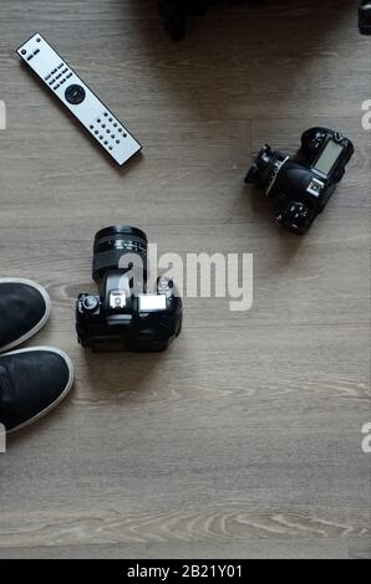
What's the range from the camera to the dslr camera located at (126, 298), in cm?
134.9 centimetres
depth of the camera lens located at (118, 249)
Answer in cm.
137.4 centimetres
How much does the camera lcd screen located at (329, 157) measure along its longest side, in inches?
1.7 inches
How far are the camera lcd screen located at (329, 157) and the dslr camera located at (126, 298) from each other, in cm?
33.6 centimetres
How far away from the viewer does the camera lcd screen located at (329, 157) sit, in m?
1.407 metres
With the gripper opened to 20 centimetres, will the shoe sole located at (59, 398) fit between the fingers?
yes
